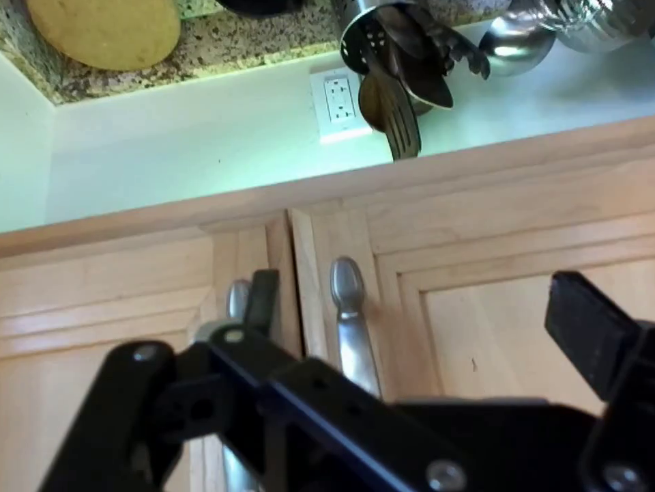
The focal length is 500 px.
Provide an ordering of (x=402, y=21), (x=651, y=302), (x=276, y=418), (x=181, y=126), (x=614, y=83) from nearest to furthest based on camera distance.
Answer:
(x=276, y=418), (x=651, y=302), (x=402, y=21), (x=614, y=83), (x=181, y=126)

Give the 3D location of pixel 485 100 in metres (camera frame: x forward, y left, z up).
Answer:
(0.639, -0.201, 0.185)

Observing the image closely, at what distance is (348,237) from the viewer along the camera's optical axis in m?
0.246

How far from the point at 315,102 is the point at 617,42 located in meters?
0.356

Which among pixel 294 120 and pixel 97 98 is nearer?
pixel 294 120

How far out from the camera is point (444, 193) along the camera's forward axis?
24.9 centimetres

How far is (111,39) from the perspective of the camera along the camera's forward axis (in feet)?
2.184

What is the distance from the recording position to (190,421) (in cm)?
11.4

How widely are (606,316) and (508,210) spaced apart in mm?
117

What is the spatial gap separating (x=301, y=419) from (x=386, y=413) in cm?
1.5

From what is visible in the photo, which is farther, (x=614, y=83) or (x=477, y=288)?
(x=614, y=83)

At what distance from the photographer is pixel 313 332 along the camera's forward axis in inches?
9.05

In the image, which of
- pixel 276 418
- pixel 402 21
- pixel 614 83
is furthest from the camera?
pixel 614 83

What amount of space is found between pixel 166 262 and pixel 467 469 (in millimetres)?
211

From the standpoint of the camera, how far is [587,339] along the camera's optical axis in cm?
13.9

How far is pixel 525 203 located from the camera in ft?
0.792

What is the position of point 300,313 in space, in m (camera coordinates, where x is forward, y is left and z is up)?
(0.242, 0.013, -0.033)

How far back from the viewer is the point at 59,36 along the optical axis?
65.3cm

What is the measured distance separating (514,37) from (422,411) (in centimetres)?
53.5

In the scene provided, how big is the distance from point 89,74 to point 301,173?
0.355m

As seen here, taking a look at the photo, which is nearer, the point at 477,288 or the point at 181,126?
the point at 477,288

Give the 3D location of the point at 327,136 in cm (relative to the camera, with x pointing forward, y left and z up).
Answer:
(65.7, 0.0, 14.4)

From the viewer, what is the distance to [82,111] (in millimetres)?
731
